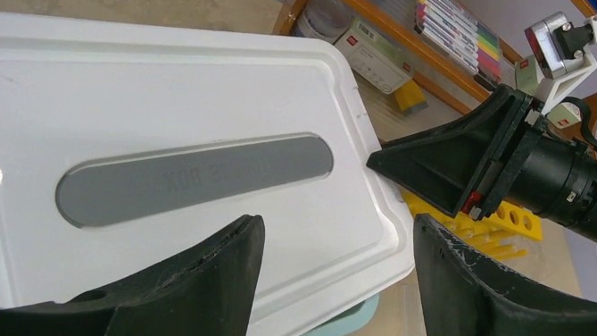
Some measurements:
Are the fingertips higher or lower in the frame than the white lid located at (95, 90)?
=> lower
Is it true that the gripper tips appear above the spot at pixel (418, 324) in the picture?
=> yes
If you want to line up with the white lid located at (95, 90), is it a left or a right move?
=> left
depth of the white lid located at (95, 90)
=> approximately 20.6 centimeters
